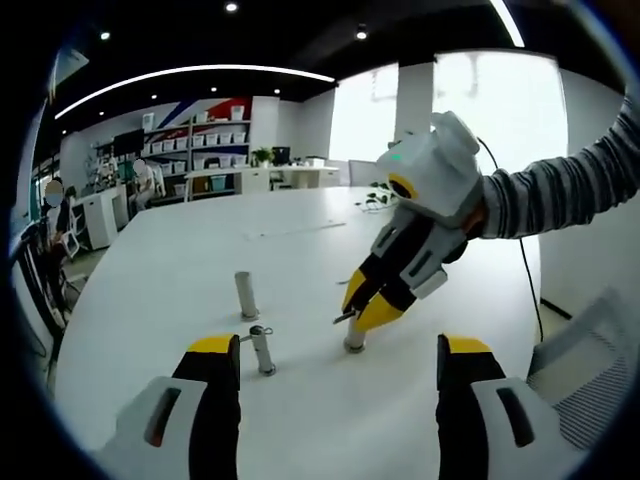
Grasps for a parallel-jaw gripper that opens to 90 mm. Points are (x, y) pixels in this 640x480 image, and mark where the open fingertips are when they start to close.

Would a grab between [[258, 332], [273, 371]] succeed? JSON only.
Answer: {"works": true}

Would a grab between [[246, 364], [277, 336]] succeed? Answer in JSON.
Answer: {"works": true}

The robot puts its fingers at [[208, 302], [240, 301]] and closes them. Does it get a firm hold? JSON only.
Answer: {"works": false, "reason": "finger_hits_object"}

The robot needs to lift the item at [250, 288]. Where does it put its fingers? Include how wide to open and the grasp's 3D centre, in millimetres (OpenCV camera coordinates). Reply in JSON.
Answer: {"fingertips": [[230, 297], [262, 293]], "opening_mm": 42, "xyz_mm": [-108, 62, 242]}

